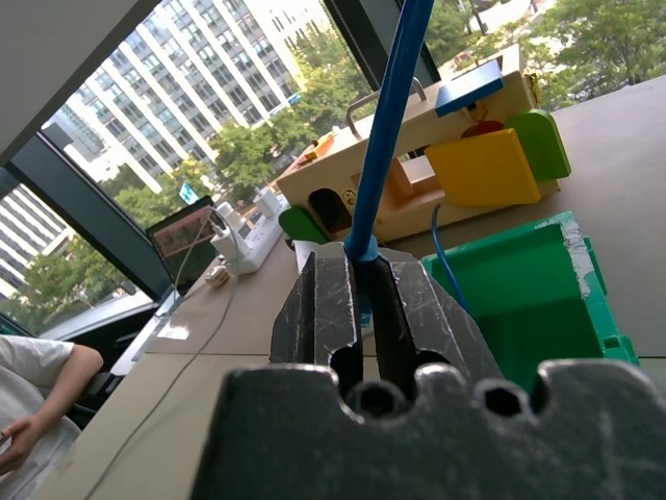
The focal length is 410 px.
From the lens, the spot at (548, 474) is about 4.5 cm away.
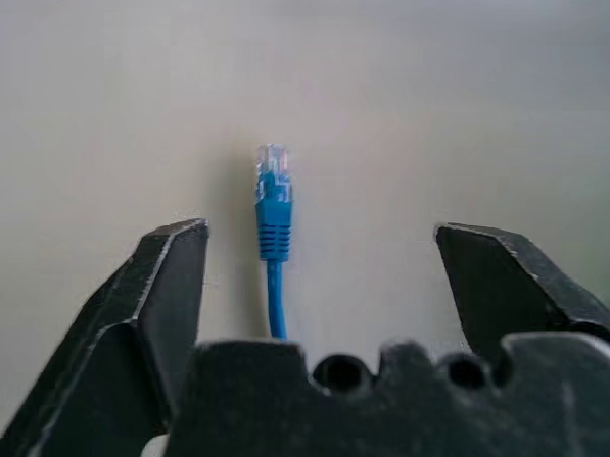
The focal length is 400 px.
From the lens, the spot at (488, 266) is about 8.1 cm away.
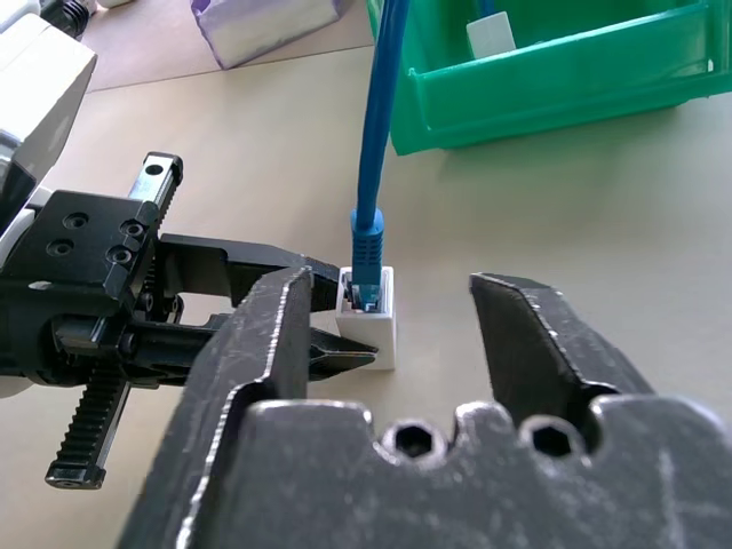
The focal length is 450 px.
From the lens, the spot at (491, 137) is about 18.0 cm away.
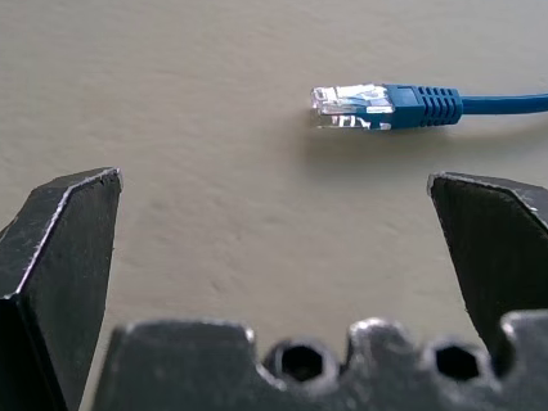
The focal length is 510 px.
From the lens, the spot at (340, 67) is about 16.2 cm away.
